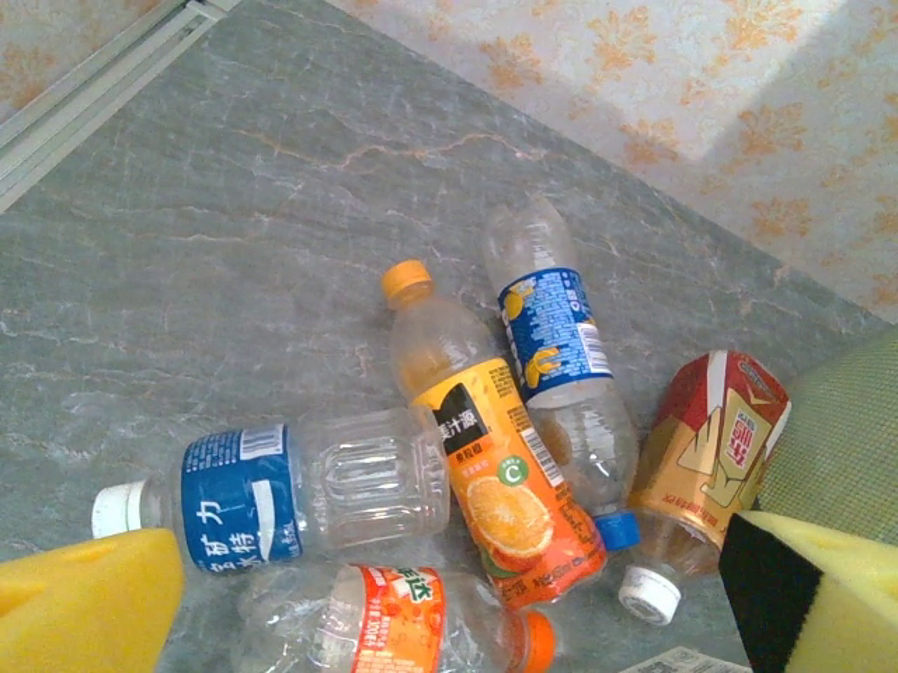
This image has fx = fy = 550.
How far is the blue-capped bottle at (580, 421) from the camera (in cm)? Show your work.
Actual size ≈ 22.3 cm
Edge pixels: (512, 212), (622, 547)
Apparent size = √((622 − 512)² + (547 − 212)²) = 353 px
Distance = focal length × actual size / apparent size = 550 × 22.3 / 353 = 34.7 cm
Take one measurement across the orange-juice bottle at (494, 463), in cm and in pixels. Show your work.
Actual size ≈ 20.3 cm
Edge pixels: (389, 269), (563, 591)
Apparent size = √((563 − 389)² + (591 − 269)²) = 366 px
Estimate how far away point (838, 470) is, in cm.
33.1
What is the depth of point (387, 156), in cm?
43.2
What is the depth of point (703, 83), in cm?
43.7
